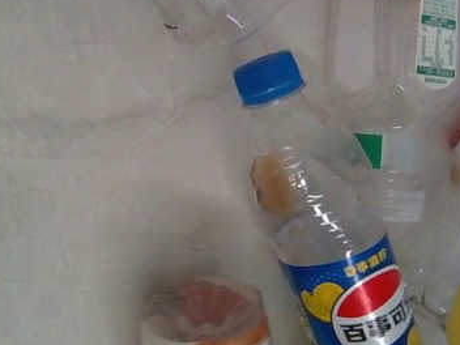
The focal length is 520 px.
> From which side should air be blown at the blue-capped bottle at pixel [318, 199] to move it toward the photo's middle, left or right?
right
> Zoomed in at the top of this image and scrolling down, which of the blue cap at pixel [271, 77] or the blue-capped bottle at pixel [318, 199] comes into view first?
the blue cap
